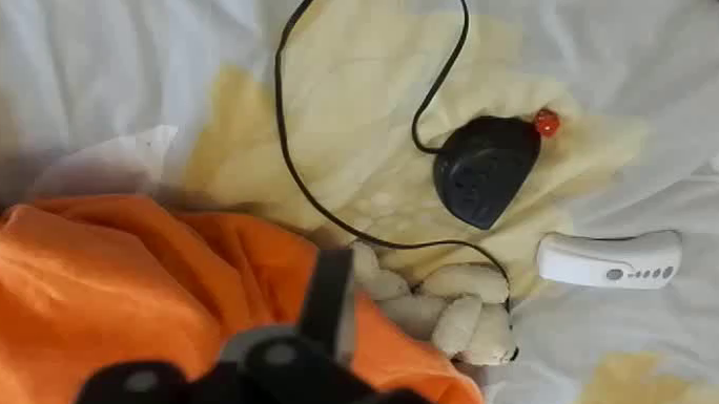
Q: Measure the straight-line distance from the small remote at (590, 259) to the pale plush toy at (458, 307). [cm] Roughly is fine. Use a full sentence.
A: The direct distance between the small remote at (590, 259) and the pale plush toy at (458, 307) works out to 13 cm.
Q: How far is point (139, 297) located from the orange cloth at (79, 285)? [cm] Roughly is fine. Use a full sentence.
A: A string stretched from point (139, 297) to the orange cloth at (79, 285) would measure 5 cm.
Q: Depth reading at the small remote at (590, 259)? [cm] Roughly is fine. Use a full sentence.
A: The small remote at (590, 259) has a depth from the camera of 69 cm.
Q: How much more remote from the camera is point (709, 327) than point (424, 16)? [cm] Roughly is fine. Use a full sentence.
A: With point (424, 16) set to zero depth, point (709, 327) sits at 22 cm.
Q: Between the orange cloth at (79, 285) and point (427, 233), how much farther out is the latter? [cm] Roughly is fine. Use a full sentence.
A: Depth-wise, point (427, 233) exceeds the orange cloth at (79, 285) by 9 cm.
